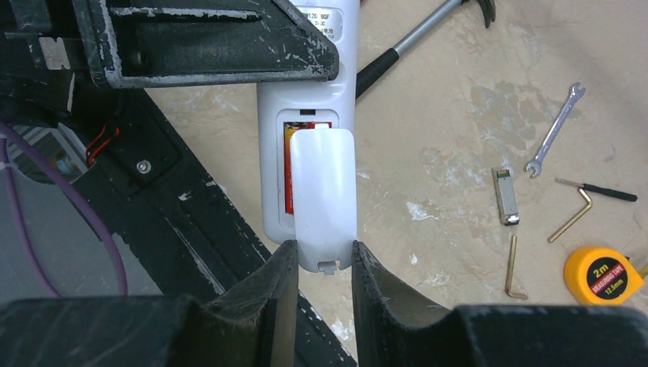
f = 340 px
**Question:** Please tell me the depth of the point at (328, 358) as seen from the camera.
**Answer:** 13.2 inches.

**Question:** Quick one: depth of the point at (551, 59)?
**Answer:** Approximately 13.7 inches.

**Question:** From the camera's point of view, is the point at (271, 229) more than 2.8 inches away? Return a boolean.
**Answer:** true

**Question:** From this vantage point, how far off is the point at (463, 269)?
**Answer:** Its depth is about 13.2 inches.

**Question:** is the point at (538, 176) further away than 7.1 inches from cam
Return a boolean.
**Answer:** true

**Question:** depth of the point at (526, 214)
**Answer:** It's roughly 13.3 inches from the lens.

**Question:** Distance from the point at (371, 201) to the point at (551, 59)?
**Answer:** Around 9.4 inches, point to point.

